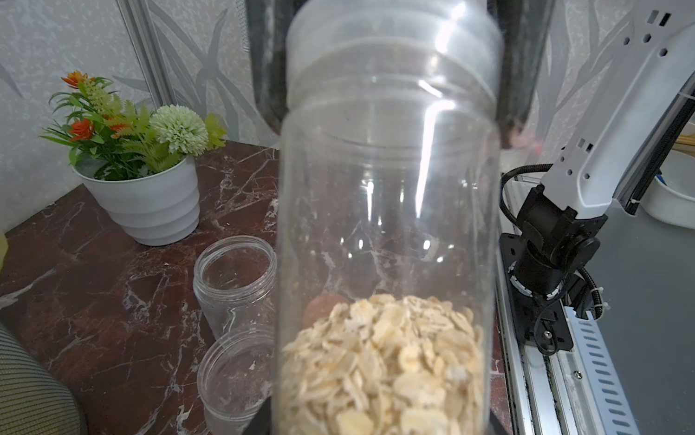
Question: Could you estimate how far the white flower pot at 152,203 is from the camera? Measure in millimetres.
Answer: 436

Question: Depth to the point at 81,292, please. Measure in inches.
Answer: 17.0

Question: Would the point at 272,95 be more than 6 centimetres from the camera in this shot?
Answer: Yep

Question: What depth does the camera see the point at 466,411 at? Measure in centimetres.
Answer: 6.3

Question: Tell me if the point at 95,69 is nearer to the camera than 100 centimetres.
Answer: Yep

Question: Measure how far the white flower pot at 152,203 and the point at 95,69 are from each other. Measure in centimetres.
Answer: 37.2

